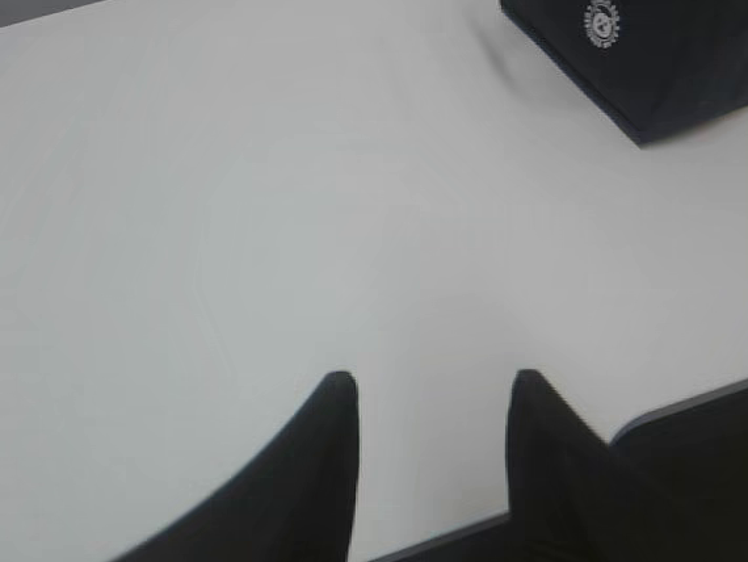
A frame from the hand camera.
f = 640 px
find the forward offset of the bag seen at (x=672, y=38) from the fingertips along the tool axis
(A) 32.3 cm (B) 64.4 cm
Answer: (A)
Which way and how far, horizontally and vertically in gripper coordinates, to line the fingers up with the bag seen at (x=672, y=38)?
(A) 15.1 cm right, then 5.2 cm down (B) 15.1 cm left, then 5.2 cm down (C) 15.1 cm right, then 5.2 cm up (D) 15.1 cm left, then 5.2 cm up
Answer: (C)
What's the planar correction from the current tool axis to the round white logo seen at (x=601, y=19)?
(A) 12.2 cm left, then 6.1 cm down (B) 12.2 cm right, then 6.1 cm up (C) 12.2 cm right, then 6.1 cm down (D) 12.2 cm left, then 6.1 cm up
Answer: (B)
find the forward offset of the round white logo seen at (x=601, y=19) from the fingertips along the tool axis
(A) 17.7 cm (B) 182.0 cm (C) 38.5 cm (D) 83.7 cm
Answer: (C)
